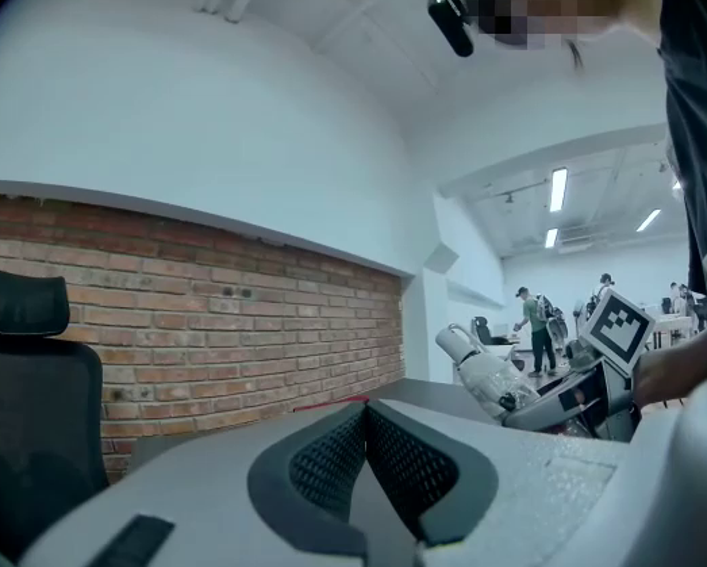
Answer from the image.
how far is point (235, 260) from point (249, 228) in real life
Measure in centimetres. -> 14.6 centimeters
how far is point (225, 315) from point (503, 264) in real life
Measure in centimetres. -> 594.5 centimeters
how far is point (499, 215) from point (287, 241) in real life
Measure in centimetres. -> 415.5 centimeters
